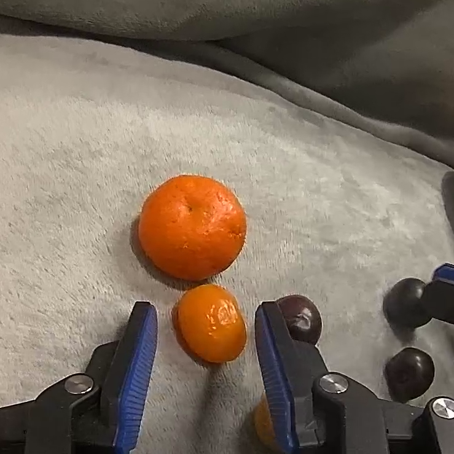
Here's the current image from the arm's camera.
Operator: To drag the dark purple round plum away from the medium round orange tangerine at pixel 193,227, should I pull it leftward in the picture?
Robot: no
Operator: Viewed upside down, would the medium round orange tangerine at pixel 193,227 look lower in the photo than the small peeled-looking orange mandarin at pixel 211,322?
Robot: yes
Operator: Does nudging the dark purple round plum on its left side, as the camera sees it, move it closer or farther, relative to the small peeled-looking orange mandarin at pixel 211,322?
Robot: farther
